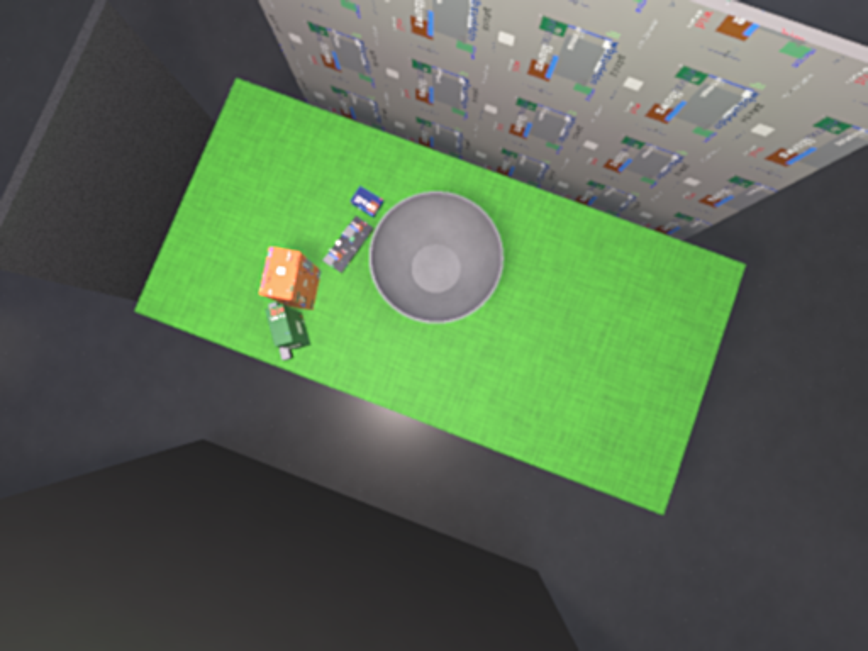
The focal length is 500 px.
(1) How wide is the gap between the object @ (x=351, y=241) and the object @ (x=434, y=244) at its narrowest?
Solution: 6cm.
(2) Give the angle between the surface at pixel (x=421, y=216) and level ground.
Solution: 56 deg.
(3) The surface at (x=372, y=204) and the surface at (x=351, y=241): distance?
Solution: 8cm.
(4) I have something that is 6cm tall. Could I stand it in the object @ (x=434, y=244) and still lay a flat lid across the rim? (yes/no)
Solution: Yes.
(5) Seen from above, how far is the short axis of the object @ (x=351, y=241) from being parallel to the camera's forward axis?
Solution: 55 deg.
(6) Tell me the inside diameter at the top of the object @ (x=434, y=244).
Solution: 23cm.
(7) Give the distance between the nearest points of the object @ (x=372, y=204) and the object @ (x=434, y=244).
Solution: 7cm.
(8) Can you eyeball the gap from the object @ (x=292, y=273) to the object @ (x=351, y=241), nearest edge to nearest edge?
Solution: 2cm.
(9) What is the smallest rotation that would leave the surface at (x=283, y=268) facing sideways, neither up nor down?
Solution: 90 deg.
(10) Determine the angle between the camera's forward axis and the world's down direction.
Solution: 5 deg.
